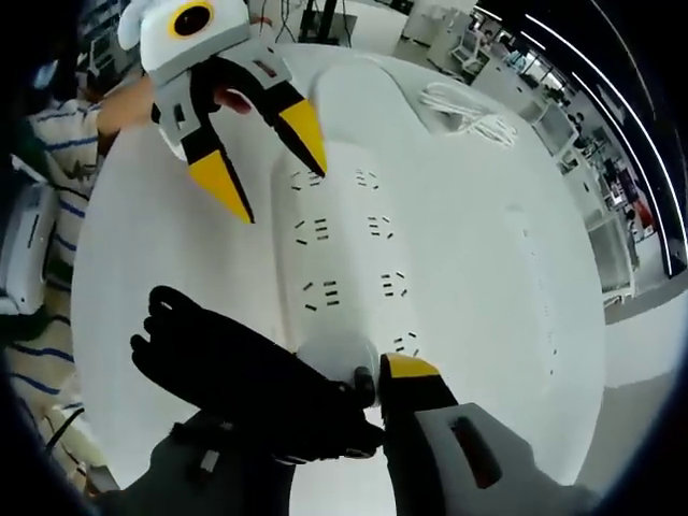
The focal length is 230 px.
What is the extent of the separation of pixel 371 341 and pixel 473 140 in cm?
38.1

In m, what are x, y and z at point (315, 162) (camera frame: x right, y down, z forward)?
(-0.016, -0.059, 0.131)

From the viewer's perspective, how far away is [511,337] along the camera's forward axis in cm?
20.9

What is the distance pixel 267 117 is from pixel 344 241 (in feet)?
0.35

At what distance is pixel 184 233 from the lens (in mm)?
163

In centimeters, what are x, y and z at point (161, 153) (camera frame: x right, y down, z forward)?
(-20.2, -11.8, 17.6)

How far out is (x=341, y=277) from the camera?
0.16 m

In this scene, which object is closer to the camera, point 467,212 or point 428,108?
point 467,212

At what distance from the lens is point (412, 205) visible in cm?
23.4

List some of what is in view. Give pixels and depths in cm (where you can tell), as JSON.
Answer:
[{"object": "white power strip", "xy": [344, 263], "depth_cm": 16.3}, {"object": "white charger", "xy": [335, 355]}, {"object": "bagged white cord", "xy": [464, 113]}]

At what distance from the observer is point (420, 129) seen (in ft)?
0.94

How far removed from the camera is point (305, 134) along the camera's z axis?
122 millimetres

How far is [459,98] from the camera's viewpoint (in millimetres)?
301

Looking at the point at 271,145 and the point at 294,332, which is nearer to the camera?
the point at 294,332

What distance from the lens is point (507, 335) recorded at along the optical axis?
0.21m

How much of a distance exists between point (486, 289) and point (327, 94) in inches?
13.23

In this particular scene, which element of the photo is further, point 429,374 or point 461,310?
point 461,310

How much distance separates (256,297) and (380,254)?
10.2 centimetres
